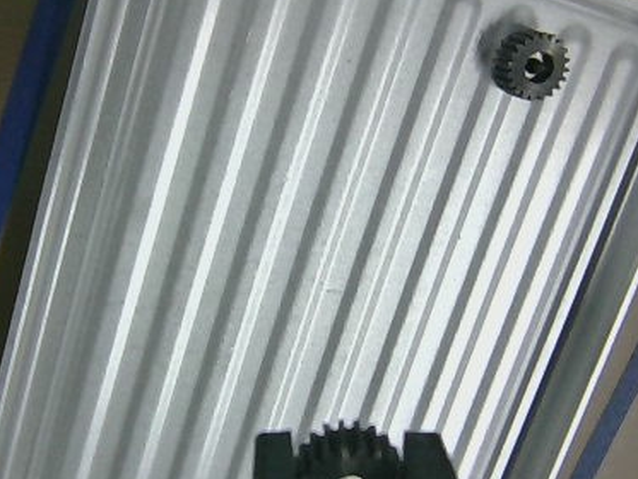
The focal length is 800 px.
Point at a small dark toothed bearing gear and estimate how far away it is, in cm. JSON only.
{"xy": [531, 59], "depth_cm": 25.2}
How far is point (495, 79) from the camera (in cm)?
25.5
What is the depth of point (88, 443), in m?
0.269
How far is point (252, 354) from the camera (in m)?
0.270
